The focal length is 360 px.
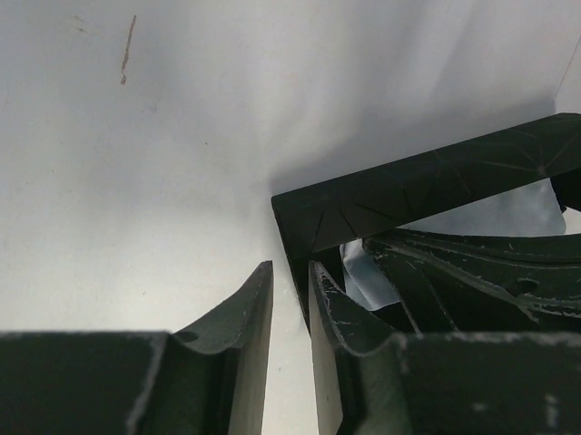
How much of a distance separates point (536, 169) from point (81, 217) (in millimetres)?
209

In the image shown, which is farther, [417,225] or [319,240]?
[417,225]

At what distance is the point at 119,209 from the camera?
0.159 meters

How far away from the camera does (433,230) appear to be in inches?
7.73

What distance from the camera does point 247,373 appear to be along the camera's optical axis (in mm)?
63

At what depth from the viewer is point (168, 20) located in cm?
13.7

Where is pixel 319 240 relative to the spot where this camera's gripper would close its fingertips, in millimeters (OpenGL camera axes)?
(13, 9, -5)

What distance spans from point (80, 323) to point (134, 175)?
8.1 centimetres

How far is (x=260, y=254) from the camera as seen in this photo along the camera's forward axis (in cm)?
18.2

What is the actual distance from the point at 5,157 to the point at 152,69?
0.069 metres

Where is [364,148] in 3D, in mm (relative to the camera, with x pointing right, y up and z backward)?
(35, 35, -173)

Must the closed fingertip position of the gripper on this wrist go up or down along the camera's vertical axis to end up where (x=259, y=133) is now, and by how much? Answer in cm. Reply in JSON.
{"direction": "up", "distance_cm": 5.7}

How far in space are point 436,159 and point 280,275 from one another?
0.097 meters

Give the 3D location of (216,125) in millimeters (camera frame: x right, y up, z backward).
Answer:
(-34, 42, -155)

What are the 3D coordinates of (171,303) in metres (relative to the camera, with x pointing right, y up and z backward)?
(-0.062, -0.042, -0.180)

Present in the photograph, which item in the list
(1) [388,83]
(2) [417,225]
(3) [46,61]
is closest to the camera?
(3) [46,61]

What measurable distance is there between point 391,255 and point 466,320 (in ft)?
0.137

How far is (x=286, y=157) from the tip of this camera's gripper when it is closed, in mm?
50

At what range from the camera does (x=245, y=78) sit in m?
0.151

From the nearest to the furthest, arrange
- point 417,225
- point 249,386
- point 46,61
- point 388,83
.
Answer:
point 249,386 → point 46,61 → point 388,83 → point 417,225

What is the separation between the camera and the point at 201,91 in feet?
0.488

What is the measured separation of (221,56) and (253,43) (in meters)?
0.014

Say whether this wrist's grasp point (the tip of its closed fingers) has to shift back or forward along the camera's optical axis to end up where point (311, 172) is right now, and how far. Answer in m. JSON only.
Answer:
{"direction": "forward", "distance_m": 0.022}

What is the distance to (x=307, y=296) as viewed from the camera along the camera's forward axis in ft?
0.592

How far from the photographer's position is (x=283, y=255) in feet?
0.605

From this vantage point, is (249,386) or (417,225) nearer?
(249,386)
